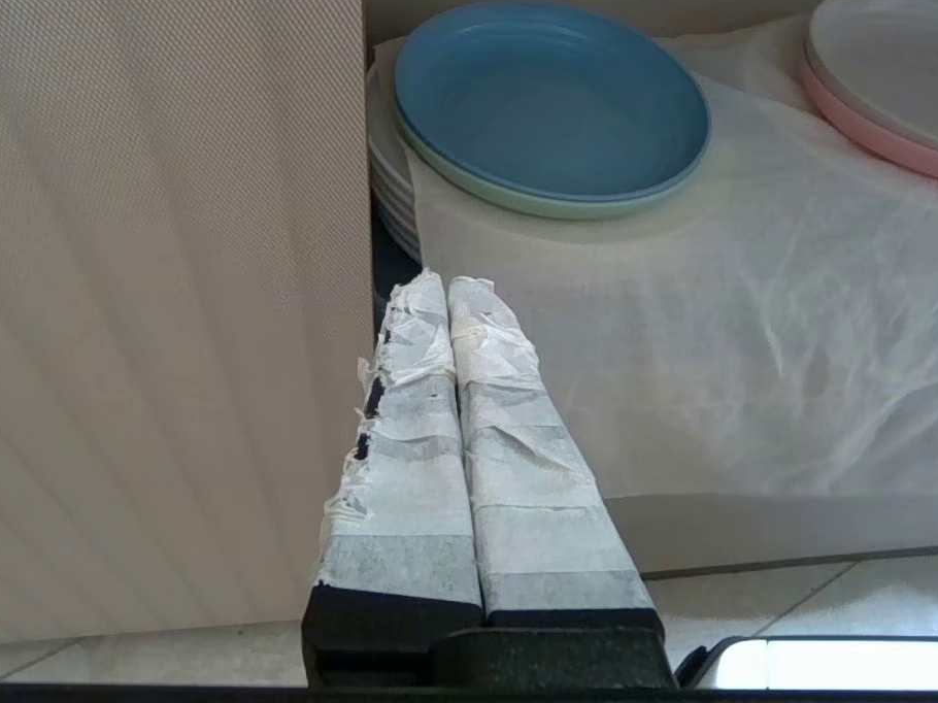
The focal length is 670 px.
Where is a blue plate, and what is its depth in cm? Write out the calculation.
Location: (548, 99)
Edge pixels: (396, 67), (709, 134)
Size in the image = √((709 - 396)² + (134 - 67)²) = 320 px
True size ≈ 19.2 cm
Distance = focal length × true size / size in the image = 670 × 19.2 / 320 = 40.2 cm
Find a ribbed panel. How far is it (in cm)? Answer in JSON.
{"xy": [38, 270], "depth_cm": 27.5}
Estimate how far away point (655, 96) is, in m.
0.431
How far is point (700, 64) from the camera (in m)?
0.478
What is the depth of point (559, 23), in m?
0.457
